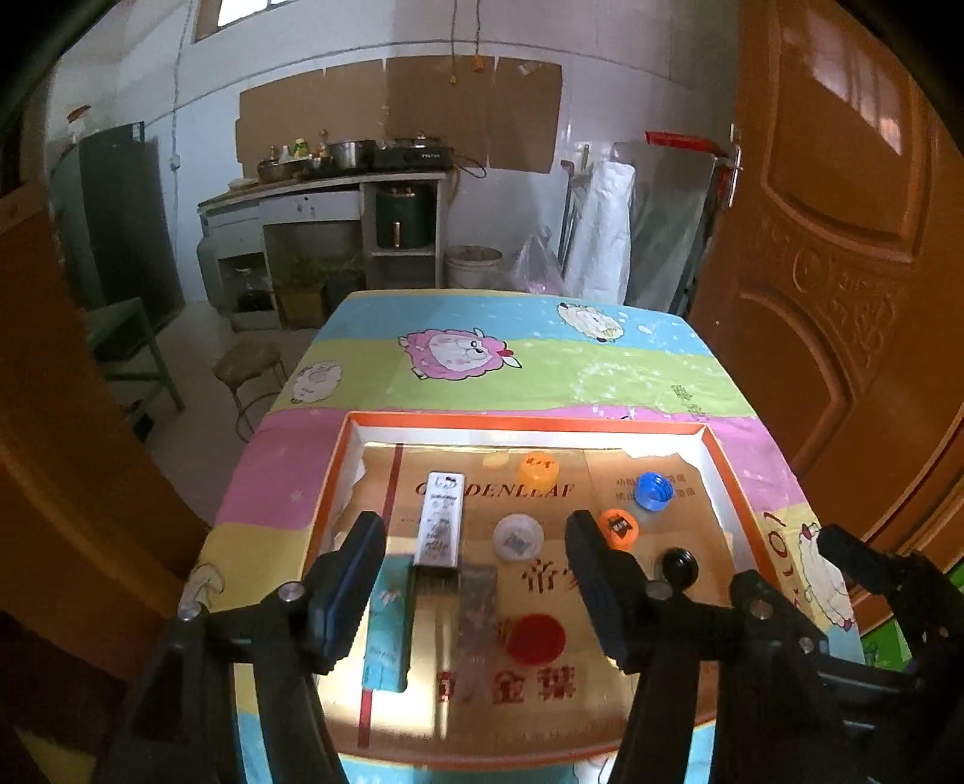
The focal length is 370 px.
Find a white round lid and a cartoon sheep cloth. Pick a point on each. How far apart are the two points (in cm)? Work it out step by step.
White round lid: pixel (517, 537), depth ≈ 21.3 cm
Cartoon sheep cloth: pixel (450, 355), depth ≈ 39.1 cm
Difference in the image plane ≈ 14.9 cm
Depth difference = 39.1 − 21.3 = 17.8 cm
Distance = √(difference in the image plane² + depth difference²) = √(14.9² + 17.8²) = 23.2 cm
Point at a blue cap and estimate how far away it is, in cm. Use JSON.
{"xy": [654, 491], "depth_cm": 25.1}
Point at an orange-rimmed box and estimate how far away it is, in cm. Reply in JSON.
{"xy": [456, 714], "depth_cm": 14.9}
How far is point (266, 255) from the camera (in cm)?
139.0
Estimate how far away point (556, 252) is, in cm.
179.2
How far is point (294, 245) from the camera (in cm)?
155.6
